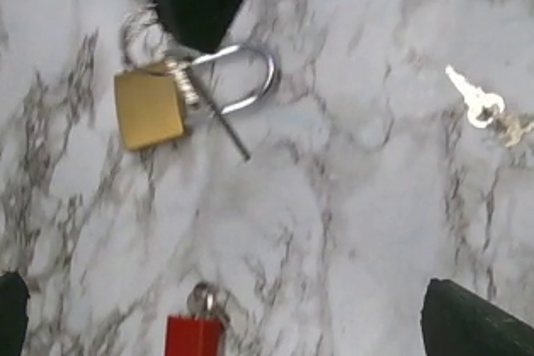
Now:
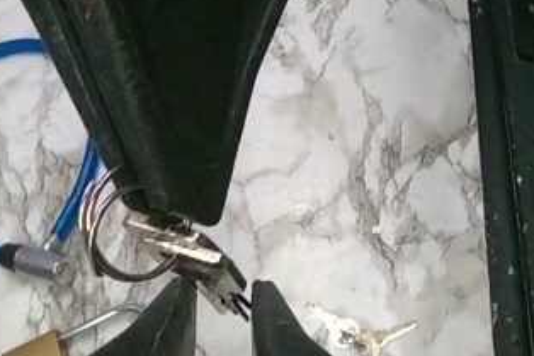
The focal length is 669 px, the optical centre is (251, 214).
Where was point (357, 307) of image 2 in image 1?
[508, 84]
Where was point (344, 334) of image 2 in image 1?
[484, 111]
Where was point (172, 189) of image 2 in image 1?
moved
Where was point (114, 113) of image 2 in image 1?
moved
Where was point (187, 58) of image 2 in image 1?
moved
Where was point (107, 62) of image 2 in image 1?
moved
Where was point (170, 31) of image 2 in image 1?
moved
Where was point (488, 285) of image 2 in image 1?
out of view
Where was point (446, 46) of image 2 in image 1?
out of view
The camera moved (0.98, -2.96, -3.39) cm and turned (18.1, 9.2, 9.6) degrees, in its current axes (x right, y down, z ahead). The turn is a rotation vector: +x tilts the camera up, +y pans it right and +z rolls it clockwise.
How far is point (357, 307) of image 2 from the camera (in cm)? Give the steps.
Same point in image 1: (508, 84)
Lens distortion: small
Corrected for the turn = (508, 84) rotated by (-18.1, -9.2, -9.6) degrees = (381, 268)
Shift in y = 268 - 307 = -39 px
Pixels from centre = 268 - 214 = 54 px
Depth = (focal length * move down - pixels from centre * move ahead) / shift = (669 * (-2.96) - 54 * (-3.39)) / (-39) = (-1980.24 - (-183.06)) / (-39) = -1797.18 / (-39) = 46.1 cm
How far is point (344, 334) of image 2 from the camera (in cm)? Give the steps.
Same point in image 1: (484, 111)
Lens distortion: small
Corrected for the turn = (484, 111) rotated by (-18.1, -9.2, -9.6) degrees = (366, 296)
Shift in y = 296 - 334 = -38 px
Pixels from centre = 296 - 214 = 82 px
Depth = (focal length * move down - pixels from centre * move ahead) / shift = (669 * (-2.96) - 82 * (-3.39)) / (-38) = (-1980.24 - (-277.98)) / (-38) = -1702.26 / (-38) = 44.8 cm
